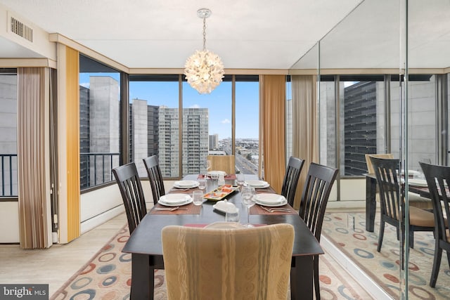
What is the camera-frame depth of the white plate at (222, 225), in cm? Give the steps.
Edges: (204, 226), (245, 226)
True size parallel to the image plane ≈ 19.5 cm
Apparent size = 245 - 204 = 41 px
Focal length ≈ 220 px
Depth = focal length * true size / apparent size = 220 * 19.5 / 41 = 104.6 cm
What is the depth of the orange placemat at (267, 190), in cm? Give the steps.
Edges: (255, 192), (276, 192)
True size parallel to the image plane ≈ 20.6 cm
Apparent size = 276 - 255 = 21 px
Depth = focal length * true size / apparent size = 220 * 20.6 / 21 = 215.8 cm
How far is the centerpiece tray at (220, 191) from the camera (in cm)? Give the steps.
Edges: (206, 200), (233, 186)
True size parallel to the image plane ≈ 27.2 cm
Apparent size = sqrt((233 - 206)^2 + (200 - 186)^2) = 30 px
Depth = focal length * true size / apparent size = 220 * 27.2 / 30 = 199.5 cm
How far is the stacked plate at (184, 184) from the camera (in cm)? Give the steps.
Edges: (173, 184), (198, 184)
True size parallel to the image plane ≈ 25.9 cm
Apparent size = 198 - 173 = 25 px
Depth = focal length * true size / apparent size = 220 * 25.9 / 25 = 227.9 cm
